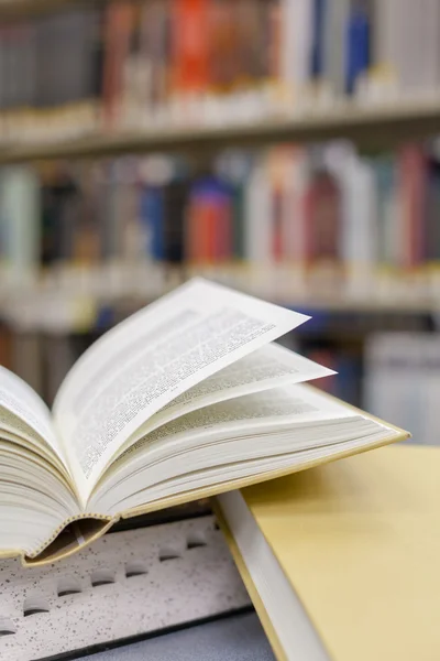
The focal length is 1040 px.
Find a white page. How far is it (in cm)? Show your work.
Position in the image: (155, 366)
Edges: (63, 436), (252, 298)
Span in the image = √((252 - 63)² + (436 - 298)²) = 234 px
True span ≈ 12.5 cm
Depth = focal length · true span / span in the image = 1040 · 12.5 / 234 = 55.6 cm
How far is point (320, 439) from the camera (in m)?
0.491
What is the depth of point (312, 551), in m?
0.455
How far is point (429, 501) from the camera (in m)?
0.508
